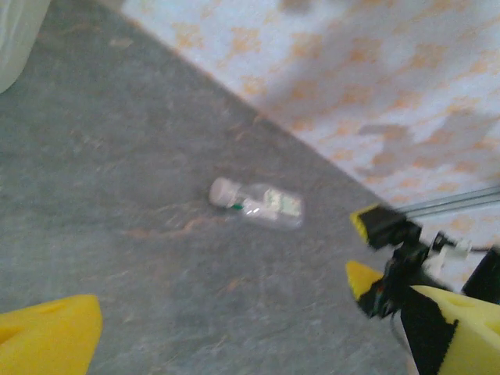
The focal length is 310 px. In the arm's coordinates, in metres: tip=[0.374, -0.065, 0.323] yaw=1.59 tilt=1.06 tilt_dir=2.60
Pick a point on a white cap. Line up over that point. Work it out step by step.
White cap: pixel (224, 189)
Where the gripper would land: (43, 308)
Offset right in the picture ~ 0.189 m
Offset up in the picture ~ 0.162 m
Picture right, in the arm's axes = (cos(yaw), sin(yaw)) = (cos(1.59), sin(1.59)) = (-0.019, 1.000)
Picture up, in the arm's axes = (-sin(yaw), cos(yaw)) = (-1.000, -0.019)
Move = offset right * picture right + offset up * picture up = 0.189 * (-0.019, 1.000) + 0.162 * (-1.000, -0.019) = (-0.166, 0.186) m
New position = tip + move = (0.374, -0.065) + (-0.166, 0.186) = (0.208, 0.121) m
Length of the move = sqrt((-0.166)**2 + 0.186**2) = 0.249 m
Already lined up (within 0.02 m)? 0.249 >= 0.02, so no
